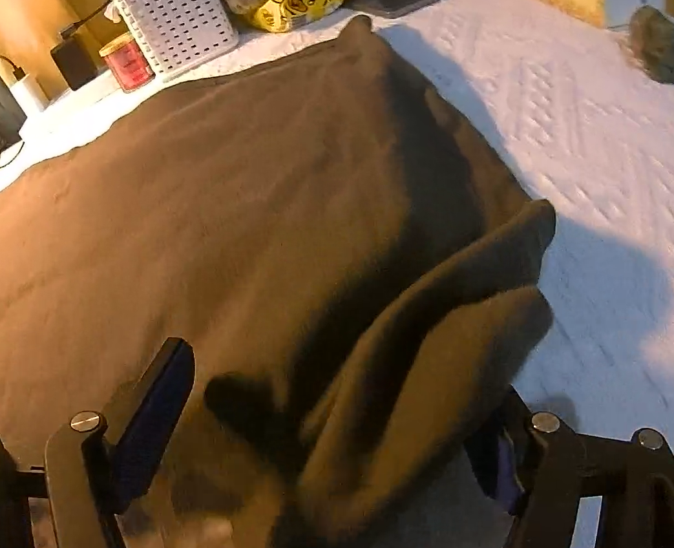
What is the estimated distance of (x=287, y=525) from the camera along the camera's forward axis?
9.5cm

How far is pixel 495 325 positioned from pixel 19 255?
0.304 meters

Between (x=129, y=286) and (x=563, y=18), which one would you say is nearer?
(x=129, y=286)

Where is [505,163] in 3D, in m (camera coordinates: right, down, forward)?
(0.075, -0.047, 0.160)

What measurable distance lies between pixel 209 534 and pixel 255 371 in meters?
0.058

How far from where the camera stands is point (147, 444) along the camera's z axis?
79mm

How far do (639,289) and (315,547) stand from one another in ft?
0.431

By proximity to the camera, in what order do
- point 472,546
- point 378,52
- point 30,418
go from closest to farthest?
point 472,546 → point 30,418 → point 378,52

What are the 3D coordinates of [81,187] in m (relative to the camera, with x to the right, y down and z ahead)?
(-0.189, -0.060, 0.246)

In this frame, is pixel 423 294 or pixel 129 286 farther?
pixel 129 286

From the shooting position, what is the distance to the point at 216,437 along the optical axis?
0.117 meters

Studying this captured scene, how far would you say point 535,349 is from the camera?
116 millimetres

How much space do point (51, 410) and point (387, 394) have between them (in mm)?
153

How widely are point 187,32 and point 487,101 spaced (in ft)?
0.975

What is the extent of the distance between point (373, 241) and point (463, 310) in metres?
0.046

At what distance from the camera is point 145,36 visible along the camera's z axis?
30.5 centimetres

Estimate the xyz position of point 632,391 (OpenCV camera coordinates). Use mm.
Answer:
(92, 39, 95)

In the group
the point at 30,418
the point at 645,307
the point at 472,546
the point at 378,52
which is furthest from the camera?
the point at 378,52

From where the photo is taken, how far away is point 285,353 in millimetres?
125

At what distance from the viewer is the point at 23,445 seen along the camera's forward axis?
133 millimetres

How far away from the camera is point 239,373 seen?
0.417 ft

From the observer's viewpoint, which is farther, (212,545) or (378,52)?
(378,52)

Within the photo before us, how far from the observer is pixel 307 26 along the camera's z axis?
32.5 centimetres
